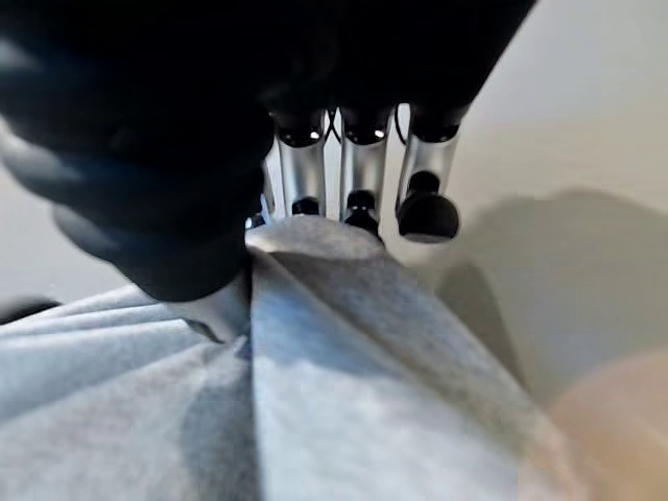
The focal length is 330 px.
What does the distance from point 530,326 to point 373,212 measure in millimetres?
96

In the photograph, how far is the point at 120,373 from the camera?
0.398ft

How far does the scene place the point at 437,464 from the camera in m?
0.074

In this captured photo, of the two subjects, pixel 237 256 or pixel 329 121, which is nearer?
pixel 237 256

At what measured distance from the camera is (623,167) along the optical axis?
169mm

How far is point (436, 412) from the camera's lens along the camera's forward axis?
83 mm

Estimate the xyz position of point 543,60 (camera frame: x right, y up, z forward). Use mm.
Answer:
(134, 123, 196)

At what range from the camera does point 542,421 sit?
0.310 ft

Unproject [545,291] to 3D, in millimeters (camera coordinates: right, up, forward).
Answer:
(111, -12, 161)

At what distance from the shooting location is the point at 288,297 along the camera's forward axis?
0.100m

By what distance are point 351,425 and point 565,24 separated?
264mm

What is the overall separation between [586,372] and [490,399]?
0.092 meters

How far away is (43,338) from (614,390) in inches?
9.35

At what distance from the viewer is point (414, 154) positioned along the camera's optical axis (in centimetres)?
11.1

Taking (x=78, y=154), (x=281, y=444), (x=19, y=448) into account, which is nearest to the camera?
(x=78, y=154)

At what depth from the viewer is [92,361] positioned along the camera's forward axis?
124 millimetres

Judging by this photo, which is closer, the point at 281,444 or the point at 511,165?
the point at 281,444
